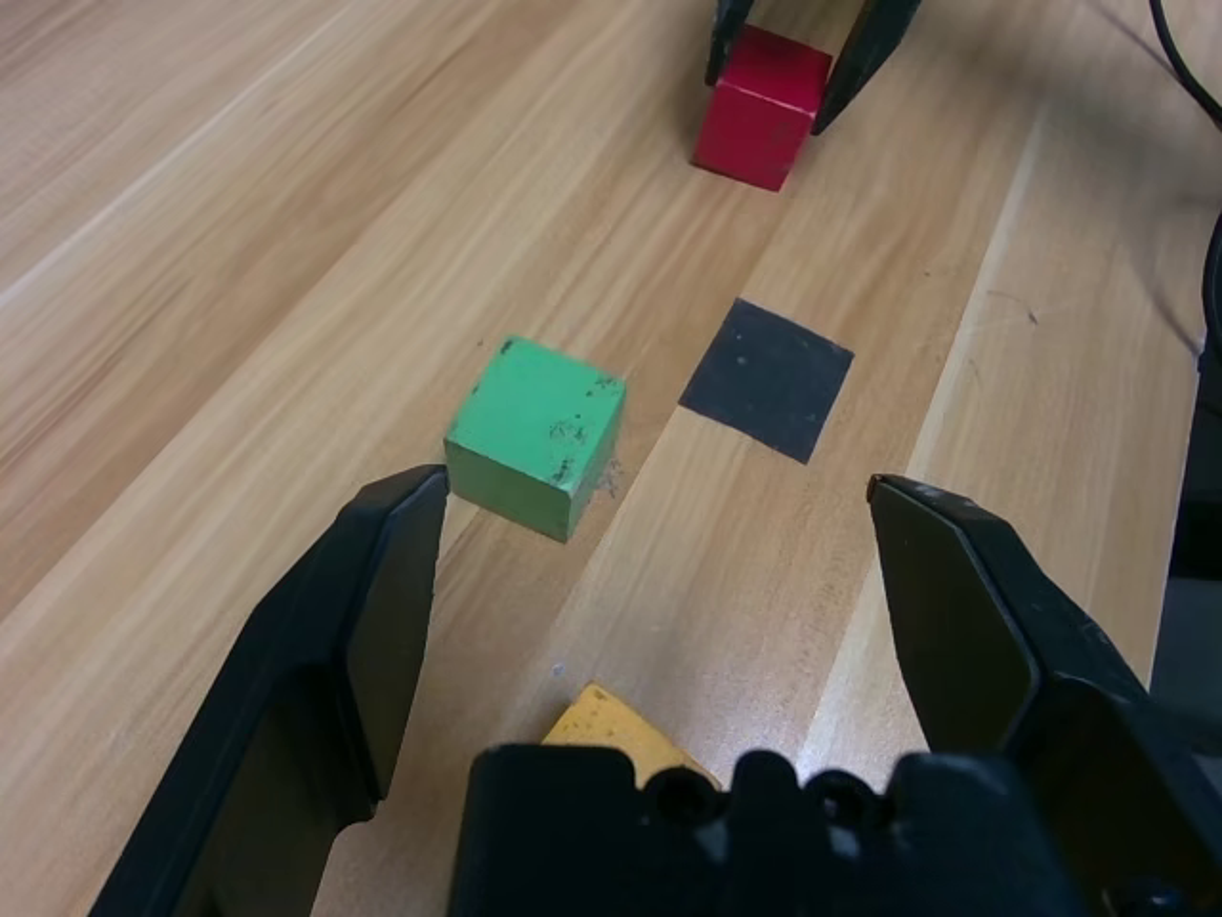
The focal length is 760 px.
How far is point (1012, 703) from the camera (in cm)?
8.0
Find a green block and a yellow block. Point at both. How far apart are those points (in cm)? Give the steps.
Green block: at (537, 432), depth ≈ 20.6 cm
Yellow block: at (611, 725), depth ≈ 17.2 cm
Difference across the image ≈ 7.1 cm
Depth difference = 20.6 − 17.2 = 3.4 cm
Total distance = √(difference across the image² + depth difference²) = √(7.1² + 3.4²) = 7.9 cm
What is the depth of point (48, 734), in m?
0.197
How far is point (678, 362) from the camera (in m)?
0.265
